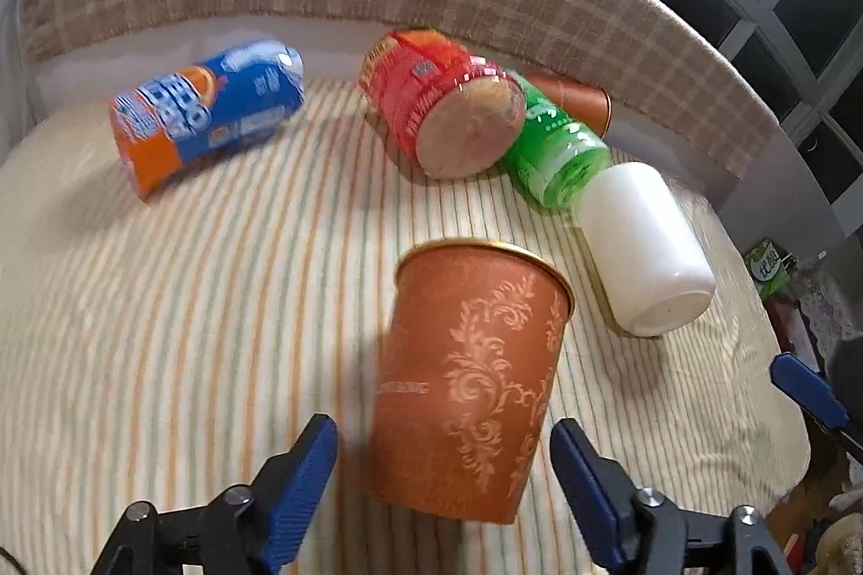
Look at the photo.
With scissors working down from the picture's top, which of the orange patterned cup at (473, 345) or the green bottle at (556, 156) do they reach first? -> the green bottle
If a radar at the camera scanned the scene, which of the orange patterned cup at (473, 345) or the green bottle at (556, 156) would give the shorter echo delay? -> the orange patterned cup
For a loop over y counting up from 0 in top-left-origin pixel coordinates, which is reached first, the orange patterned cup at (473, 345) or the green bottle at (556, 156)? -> the green bottle
